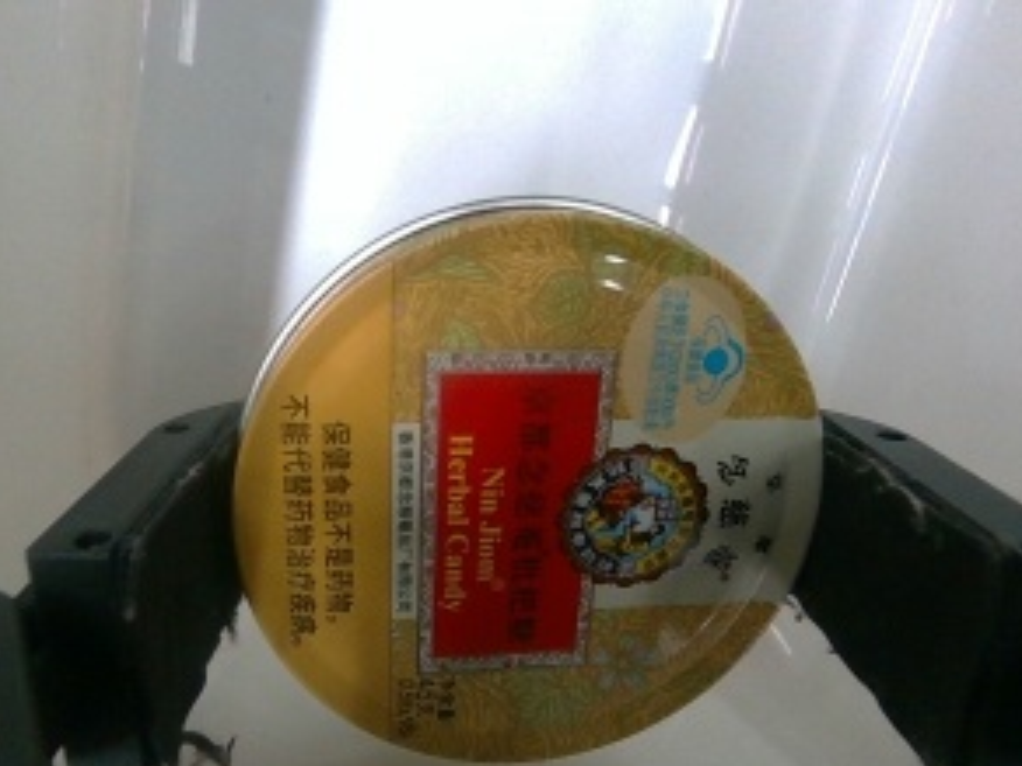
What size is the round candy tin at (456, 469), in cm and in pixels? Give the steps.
Actual span ~ 6.6 cm
Edges: (243, 434), (809, 529)
Span in pixels = sqrt((809 - 243)**2 + (529 - 434)**2) = 574 px
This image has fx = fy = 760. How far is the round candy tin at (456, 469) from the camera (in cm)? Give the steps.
Distance from the camera = focal length * actual span / span in pixels = 760 * 6.6 / 574 = 8.7 cm
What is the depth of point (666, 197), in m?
0.161
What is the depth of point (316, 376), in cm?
7.8
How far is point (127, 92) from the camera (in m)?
0.147
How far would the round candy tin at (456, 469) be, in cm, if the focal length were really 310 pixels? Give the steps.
Distance from the camera = focal length * actual span / span in pixels = 310 * 6.6 / 574 = 3.6 cm
